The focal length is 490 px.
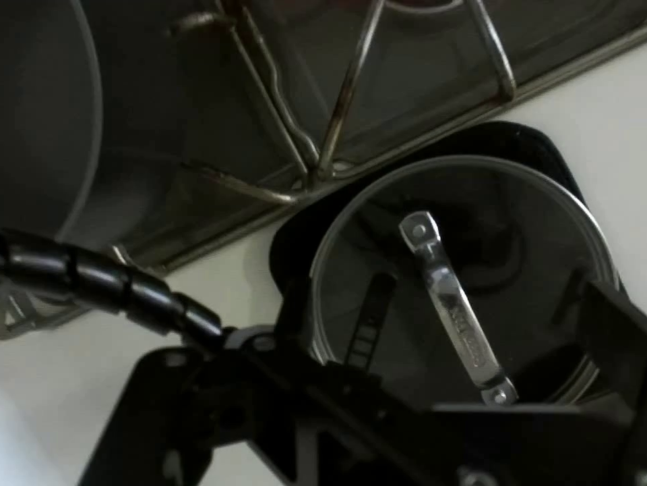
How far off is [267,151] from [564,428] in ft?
0.775

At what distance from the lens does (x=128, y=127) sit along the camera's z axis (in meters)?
0.197

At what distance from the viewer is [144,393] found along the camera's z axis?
98 millimetres

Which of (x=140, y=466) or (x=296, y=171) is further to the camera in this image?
(x=296, y=171)

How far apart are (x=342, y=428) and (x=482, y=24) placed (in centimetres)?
20.5

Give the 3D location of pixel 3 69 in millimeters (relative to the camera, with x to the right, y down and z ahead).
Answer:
(-164, -89, 266)

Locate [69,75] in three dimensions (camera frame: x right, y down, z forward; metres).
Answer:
(-0.130, -0.086, 0.263)

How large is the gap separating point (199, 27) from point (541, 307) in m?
0.247

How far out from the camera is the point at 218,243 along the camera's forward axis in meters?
0.306

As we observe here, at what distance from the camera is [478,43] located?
0.856 feet

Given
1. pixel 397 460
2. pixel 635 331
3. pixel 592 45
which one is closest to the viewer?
pixel 397 460

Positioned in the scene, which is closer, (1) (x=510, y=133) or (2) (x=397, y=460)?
(2) (x=397, y=460)

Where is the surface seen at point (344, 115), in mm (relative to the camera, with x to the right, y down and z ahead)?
(11, -65, 251)

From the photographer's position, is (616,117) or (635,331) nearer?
(635,331)

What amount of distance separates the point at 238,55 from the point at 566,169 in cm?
19.2

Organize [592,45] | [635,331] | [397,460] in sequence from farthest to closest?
[592,45] > [635,331] > [397,460]

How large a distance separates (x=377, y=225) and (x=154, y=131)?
12.1 cm

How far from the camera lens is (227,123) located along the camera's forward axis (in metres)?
0.295

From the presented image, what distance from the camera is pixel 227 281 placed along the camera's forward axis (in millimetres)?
313

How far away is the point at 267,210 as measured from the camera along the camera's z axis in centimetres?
29.6

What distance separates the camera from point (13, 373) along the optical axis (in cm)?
35.3

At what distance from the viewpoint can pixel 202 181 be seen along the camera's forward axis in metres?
0.303

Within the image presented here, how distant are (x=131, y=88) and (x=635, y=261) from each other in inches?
10.54
